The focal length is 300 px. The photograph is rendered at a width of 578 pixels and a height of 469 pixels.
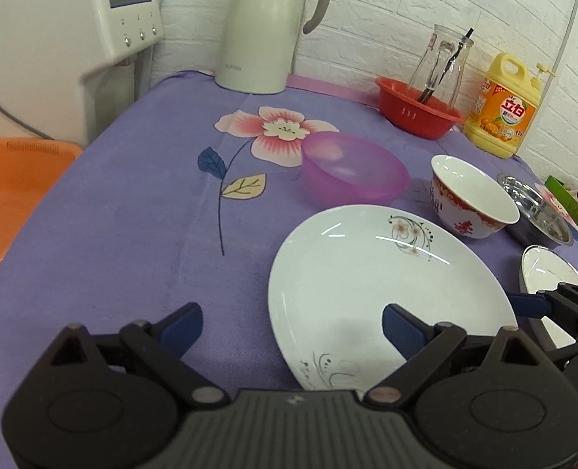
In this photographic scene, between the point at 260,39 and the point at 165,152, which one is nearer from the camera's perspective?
the point at 165,152

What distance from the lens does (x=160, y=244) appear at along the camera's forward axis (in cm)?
19.4

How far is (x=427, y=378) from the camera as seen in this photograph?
0.208ft

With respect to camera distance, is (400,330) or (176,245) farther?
(176,245)

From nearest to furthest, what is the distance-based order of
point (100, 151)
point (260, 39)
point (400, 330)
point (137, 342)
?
point (137, 342) < point (400, 330) < point (100, 151) < point (260, 39)

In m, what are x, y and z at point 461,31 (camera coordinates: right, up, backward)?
(0.369, 0.440, -0.461)

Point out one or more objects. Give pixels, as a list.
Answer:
- orange tub (1, 195)

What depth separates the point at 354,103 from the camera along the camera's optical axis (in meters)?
0.52

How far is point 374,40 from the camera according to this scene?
1.641 ft

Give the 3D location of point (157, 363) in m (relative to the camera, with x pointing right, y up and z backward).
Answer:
(-0.035, -0.034, -0.070)

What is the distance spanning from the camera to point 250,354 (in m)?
0.15

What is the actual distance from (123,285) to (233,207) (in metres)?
0.11

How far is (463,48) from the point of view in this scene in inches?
14.55

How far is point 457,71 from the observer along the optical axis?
16.21 inches

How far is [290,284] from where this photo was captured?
6.75 inches

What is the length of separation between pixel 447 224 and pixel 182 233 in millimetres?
236

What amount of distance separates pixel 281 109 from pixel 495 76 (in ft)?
1.51

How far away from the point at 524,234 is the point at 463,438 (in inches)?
13.51
